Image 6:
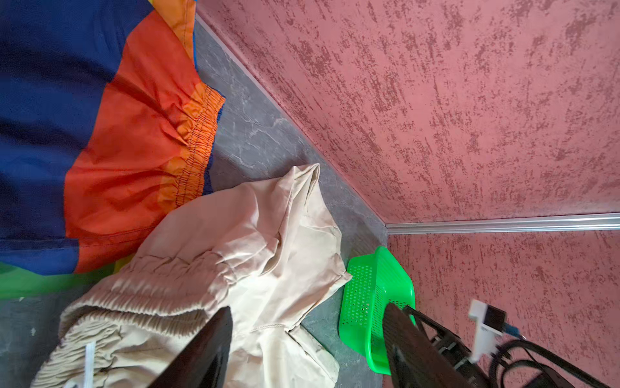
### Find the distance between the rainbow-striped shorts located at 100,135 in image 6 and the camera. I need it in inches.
7.6 inches

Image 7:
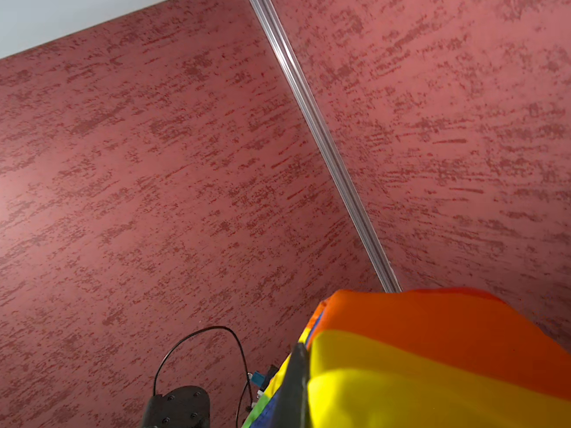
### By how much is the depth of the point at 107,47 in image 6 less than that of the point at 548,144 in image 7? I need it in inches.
5.0 inches

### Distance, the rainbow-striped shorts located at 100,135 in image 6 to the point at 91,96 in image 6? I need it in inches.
1.2 inches

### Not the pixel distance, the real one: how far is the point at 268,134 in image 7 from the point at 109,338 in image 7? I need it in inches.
21.4 inches

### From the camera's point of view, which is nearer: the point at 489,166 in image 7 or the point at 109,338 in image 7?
the point at 489,166 in image 7

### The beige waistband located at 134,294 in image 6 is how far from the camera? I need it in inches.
5.9 inches

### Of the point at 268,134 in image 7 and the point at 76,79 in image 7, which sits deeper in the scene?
the point at 268,134 in image 7

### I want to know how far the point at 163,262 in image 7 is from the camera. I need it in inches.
26.7 inches

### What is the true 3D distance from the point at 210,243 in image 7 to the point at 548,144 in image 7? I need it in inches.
25.1 inches

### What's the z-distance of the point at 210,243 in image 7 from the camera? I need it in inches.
27.9 inches

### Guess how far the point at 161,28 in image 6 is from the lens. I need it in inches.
8.9 inches

